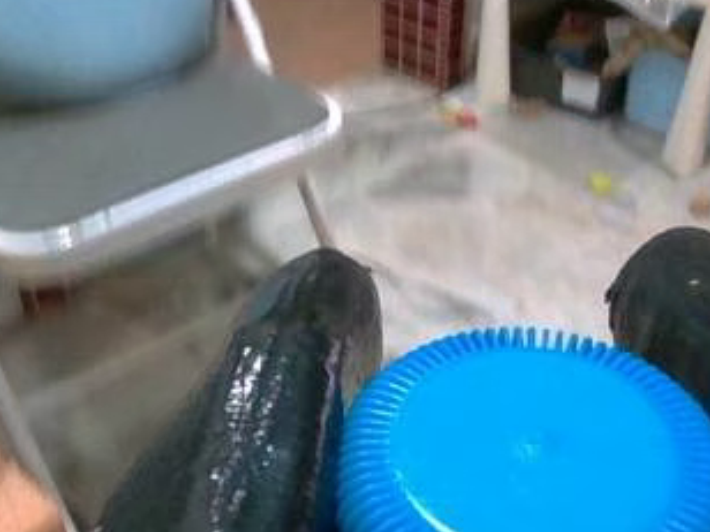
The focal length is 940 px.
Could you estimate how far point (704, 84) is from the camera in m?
1.545

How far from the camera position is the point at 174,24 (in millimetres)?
1030

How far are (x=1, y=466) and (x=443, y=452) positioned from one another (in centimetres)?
91.6

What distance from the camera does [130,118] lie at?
987mm

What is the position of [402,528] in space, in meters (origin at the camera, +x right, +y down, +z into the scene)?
(0.003, 0.018, 0.064)

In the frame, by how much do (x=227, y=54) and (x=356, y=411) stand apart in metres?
1.080

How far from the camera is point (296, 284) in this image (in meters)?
0.082

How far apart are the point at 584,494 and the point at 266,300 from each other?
32mm

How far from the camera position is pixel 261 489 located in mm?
61

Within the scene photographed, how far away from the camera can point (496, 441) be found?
0.068 meters

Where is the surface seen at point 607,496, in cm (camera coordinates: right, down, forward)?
(1.8, 1.6, 6.4)

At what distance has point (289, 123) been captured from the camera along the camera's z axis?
0.973 meters

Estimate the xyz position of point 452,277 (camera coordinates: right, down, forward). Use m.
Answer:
(0.150, 0.017, 1.422)

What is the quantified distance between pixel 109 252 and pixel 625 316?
810 millimetres

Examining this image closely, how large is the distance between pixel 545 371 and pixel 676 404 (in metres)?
0.010

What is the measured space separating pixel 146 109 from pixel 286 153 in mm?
173

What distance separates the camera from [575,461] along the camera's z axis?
0.219 ft

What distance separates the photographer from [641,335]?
0.084m
